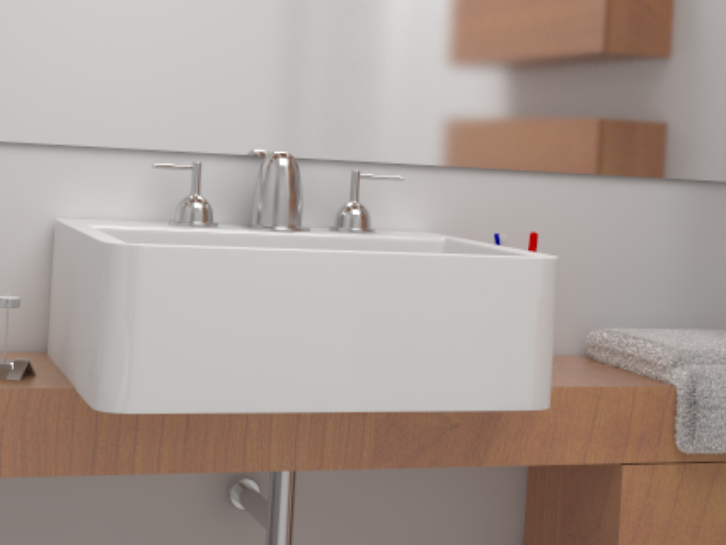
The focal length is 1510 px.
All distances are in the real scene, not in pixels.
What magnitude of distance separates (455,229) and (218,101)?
1.59 ft

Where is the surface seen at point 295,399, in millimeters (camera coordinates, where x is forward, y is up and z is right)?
(2048, -168, -89)

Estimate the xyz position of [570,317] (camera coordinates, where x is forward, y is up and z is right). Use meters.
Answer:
(2.78, -0.08, 0.38)

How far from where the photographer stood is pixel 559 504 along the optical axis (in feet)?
8.67

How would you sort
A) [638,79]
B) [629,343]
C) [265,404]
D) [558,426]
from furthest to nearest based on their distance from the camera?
[638,79], [629,343], [558,426], [265,404]

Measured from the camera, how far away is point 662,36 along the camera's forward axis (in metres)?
2.78

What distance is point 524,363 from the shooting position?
2.15 m

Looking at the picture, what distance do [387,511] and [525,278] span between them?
0.72 m

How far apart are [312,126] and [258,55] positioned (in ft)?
0.50

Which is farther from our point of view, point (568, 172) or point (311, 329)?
point (568, 172)

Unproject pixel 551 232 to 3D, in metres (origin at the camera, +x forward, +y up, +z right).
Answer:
(2.75, 0.07, 0.34)

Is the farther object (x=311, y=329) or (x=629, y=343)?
(x=629, y=343)

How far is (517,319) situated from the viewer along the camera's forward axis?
84.2 inches

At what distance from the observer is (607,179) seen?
278cm

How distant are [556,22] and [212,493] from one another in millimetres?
1023

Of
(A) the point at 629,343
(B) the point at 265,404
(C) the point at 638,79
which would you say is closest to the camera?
(B) the point at 265,404

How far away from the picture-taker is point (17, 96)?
2.42 m

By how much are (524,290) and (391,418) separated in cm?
31

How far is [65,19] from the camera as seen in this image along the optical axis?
2.43m

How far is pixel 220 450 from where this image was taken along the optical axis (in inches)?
87.3

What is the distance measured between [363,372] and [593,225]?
847mm

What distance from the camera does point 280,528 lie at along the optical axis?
7.77ft

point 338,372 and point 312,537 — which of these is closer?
point 338,372
